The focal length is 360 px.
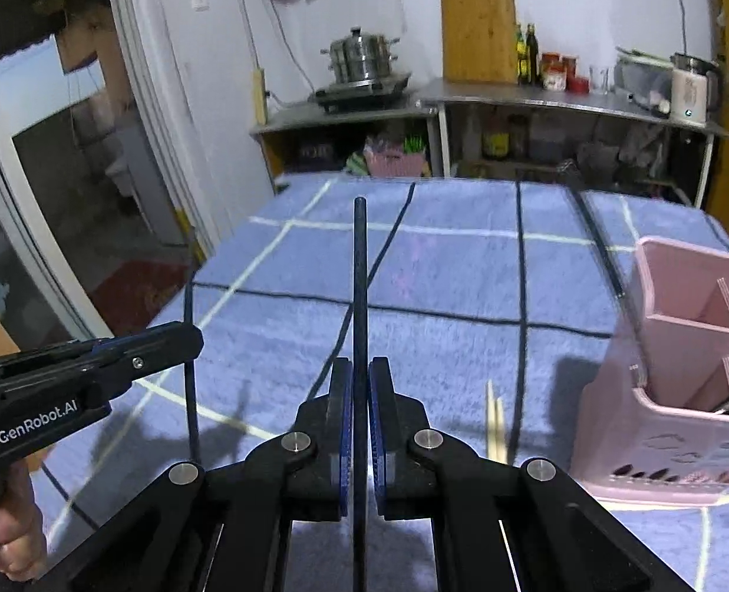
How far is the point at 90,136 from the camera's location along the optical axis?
2.202 m

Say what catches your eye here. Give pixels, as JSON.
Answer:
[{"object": "pink holder", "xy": [712, 372]}]

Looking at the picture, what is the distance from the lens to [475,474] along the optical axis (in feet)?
0.234

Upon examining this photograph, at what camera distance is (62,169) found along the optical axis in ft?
7.308

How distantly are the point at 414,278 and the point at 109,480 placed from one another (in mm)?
366

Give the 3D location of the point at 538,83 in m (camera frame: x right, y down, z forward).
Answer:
(0.710, -0.846, 1.157)

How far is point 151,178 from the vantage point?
62.35 inches

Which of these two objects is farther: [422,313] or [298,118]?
[298,118]

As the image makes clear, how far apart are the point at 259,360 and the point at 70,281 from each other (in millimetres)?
885

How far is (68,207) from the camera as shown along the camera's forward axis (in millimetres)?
2386

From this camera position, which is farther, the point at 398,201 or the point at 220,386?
the point at 398,201

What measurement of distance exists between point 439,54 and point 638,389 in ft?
5.211

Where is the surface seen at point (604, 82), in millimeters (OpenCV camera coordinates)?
(976, -837, 1028)

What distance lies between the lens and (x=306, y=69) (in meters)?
1.478

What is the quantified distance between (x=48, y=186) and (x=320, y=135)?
2.678m

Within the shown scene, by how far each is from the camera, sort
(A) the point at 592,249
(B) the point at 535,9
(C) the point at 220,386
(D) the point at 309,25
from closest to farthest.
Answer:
(C) the point at 220,386
(A) the point at 592,249
(B) the point at 535,9
(D) the point at 309,25

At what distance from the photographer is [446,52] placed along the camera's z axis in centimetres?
124.4

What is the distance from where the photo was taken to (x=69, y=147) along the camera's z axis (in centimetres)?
222.1
